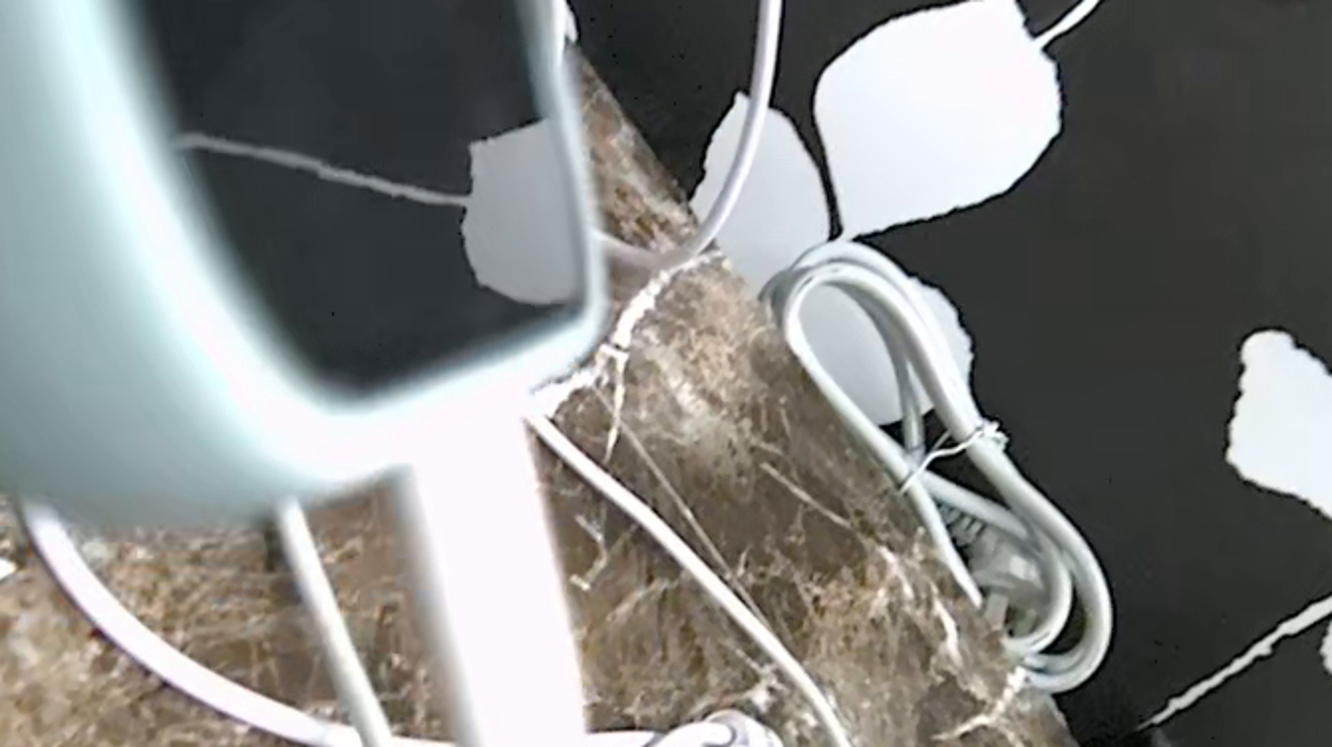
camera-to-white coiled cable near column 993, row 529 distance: 49.2 cm
